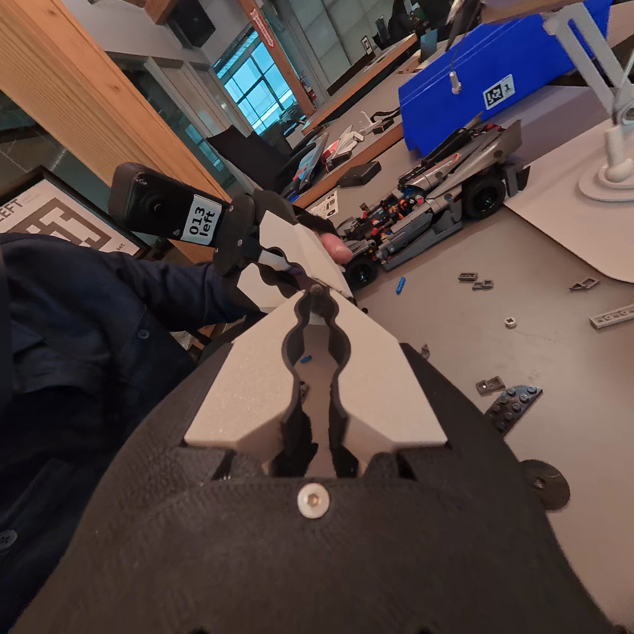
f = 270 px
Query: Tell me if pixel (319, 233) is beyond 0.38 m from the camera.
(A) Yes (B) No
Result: (B)
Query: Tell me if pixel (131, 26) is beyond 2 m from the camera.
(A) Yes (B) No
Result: (A)
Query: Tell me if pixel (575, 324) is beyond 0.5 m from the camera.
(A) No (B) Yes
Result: (A)
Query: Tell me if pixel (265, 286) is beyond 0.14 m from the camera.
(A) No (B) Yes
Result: (B)
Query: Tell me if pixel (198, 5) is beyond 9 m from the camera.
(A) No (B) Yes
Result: (A)
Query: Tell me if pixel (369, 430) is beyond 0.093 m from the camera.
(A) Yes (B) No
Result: (B)
